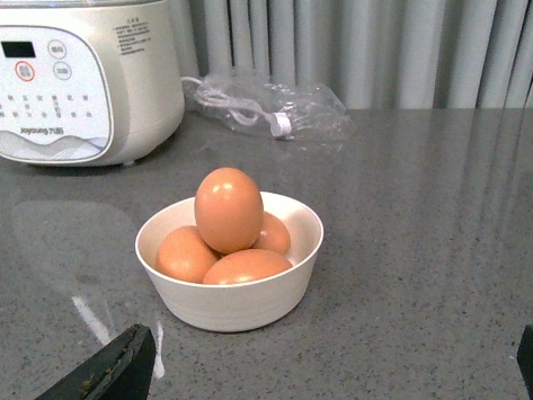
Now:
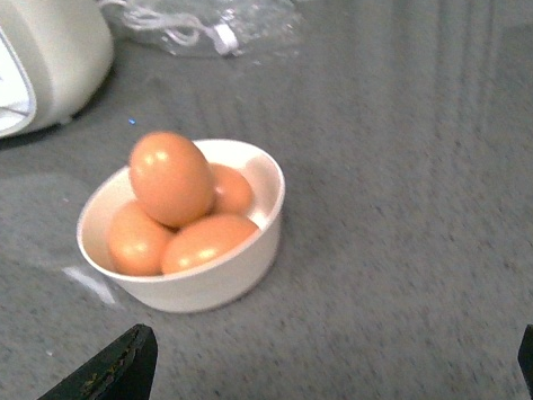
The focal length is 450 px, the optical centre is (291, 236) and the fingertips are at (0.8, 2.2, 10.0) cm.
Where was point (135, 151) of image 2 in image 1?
[204, 179]
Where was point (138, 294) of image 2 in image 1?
[173, 302]
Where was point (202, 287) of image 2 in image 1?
[231, 307]
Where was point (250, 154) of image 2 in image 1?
[295, 208]
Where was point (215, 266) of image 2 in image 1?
[249, 287]
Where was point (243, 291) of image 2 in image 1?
[268, 322]
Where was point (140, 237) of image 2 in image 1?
[188, 253]
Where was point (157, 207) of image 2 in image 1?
[211, 231]
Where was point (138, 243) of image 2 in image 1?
[184, 258]
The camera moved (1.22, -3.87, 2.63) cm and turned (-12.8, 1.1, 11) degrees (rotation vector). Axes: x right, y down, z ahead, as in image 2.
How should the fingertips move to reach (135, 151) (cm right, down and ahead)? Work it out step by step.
In image 1: (204, 179)
Lens distortion: small
Corrected for the turn = (204, 179) rotated by (12.8, -1.1, -11) degrees = (171, 92)
Disparity in y = 92 - 151 = -59 px
Pixels from centre = 92 - 236 = -144 px
Depth = (focal length · move down - pixels from centre · move ahead) / disparity = (450 · (-3.87) - (-144) · 2.63) / (-59) = (-1741.5 - (-378.72)) / (-59) = -1362.78 / (-59) = 23.1 cm
Right of the camera = (x - centre x) · depth / focal length = (135 - 291) · 23.1 / 450 = -8.0 cm
Down from the camera = (y - centre y) · depth / focal length = (151 - 236) · 23.1 / 450 = -4.4 cm
From the fingertips = (right, down, depth) - fingertips = (-8.0, -4.4, 23.1) - (0.8, 2.2, 10.0) = (-8.8, -6.6, 13.1) cm
Would the fingertips close on that exact spot? no
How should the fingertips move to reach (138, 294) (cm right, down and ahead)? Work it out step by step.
In image 1: (173, 302)
Lens distortion: small
Corrected for the turn = (173, 302) rotated by (12.8, -1.1, -11) degrees = (170, 224)
Disparity in y = 224 - 294 = -70 px
Pixels from centre = 224 - 236 = -12 px
Depth = (focal length · move down - pixels from centre · move ahead) / disparity = (450 · (-3.87) - (-12) · 2.63) / (-70) = (-1741.5 - (-31.56)) / (-70) = -1709.94 / (-70) = 24.4 cm
Right of the camera = (x - centre x) · depth / focal length = (138 - 291) · 24.4 / 450 = -8.3 cm
Down from the camera = (y - centre y) · depth / focal length = (294 - 236) · 24.4 / 450 = 3.1 cm
From the fingertips = (right, down, depth) - fingertips = (-8.3, 3.1, 24.4) - (0.8, 2.2, 10.0) = (-9.1, 0.9, 14.4) cm
Would the fingertips close on that exact spot? no
